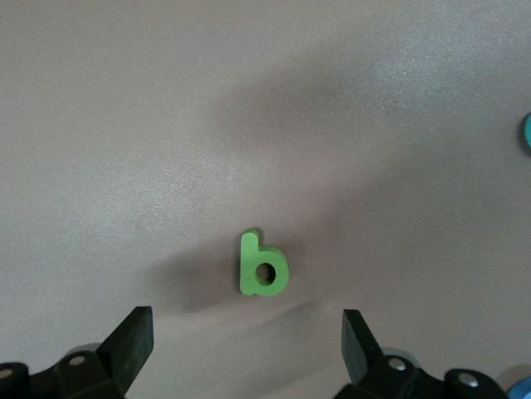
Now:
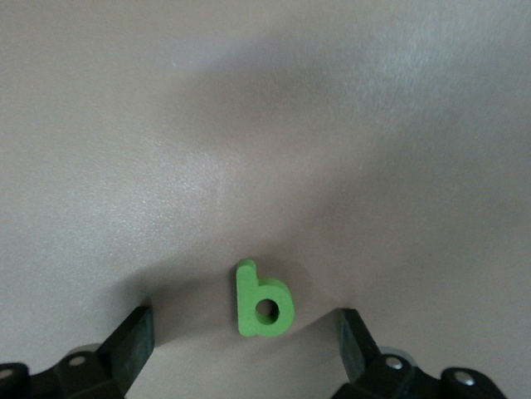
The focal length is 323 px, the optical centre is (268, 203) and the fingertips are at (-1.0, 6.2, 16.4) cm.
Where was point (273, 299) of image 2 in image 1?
[271, 263]
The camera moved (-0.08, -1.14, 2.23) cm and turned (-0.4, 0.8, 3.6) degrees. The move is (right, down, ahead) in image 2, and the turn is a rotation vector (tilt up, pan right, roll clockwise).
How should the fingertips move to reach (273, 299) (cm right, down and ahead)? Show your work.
Same point in image 1: (271, 263)
Lens distortion: small
Corrected for the turn = (271, 263) rotated by (0.4, -0.8, -3.6) degrees = (270, 261)
Shift in y = 261 − 299 = -38 px
Pixels from centre = 261 − 203 = 58 px
Depth = (focal length × move down − pixels from centre × move ahead) / shift = (323 × (-1.14) − 58 × 2.23) / (-38) = (-368.22 − 129.34) / (-38) = -497.56 / (-38) = 13.1 cm
Right of the camera = (x − centre x) × depth / focal length = (273 − 268) × 13.1 / 323 = 0.2 cm
Down from the camera = (y − centre y) × depth / focal length = (299 − 203) × 13.1 / 323 = 3.9 cm
Offset = (right, down, depth) − fingertips = (0.2, 3.9, 13.1) − (-1.0, 6.2, 16.4) = (1.2, -2.3, -3.3) cm
Between the fingers? no
